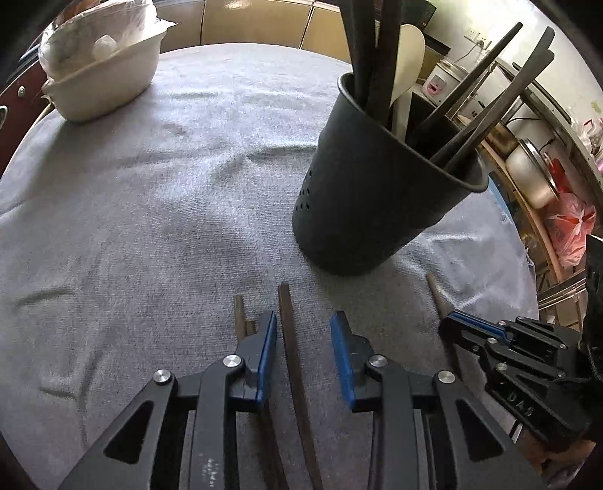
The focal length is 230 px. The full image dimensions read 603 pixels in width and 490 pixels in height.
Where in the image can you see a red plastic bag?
(571,230)

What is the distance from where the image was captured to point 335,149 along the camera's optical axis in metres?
0.082

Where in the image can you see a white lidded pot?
(101, 79)

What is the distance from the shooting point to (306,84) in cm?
25.8

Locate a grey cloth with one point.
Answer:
(143, 196)

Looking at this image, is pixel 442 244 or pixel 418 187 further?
pixel 442 244

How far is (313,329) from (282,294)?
0.028m

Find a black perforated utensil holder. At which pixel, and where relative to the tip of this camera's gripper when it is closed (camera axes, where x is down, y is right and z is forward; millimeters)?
(373, 203), offset (-56, 29, -44)

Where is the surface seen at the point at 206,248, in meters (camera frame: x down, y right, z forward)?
(-0.006, -0.058, 0.135)

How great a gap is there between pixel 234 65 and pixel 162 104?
0.149 metres

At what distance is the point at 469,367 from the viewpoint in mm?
147

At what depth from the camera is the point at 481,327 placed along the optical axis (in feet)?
0.401

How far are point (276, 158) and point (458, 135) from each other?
13.9 centimetres

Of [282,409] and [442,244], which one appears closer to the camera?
[282,409]

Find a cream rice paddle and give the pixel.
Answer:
[409, 60]

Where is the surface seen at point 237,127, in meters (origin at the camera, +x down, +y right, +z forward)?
(-0.123, -0.060, 0.186)

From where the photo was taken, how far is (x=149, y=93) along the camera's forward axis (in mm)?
187

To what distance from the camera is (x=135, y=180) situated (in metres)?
0.140

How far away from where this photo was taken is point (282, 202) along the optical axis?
16.3 centimetres

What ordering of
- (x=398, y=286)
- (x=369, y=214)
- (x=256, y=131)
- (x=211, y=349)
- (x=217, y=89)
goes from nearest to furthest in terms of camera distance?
(x=369, y=214) < (x=211, y=349) < (x=398, y=286) < (x=256, y=131) < (x=217, y=89)

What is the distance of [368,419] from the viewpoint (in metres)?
0.116

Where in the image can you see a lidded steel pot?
[535, 177]

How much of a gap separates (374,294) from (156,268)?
14.3 centimetres
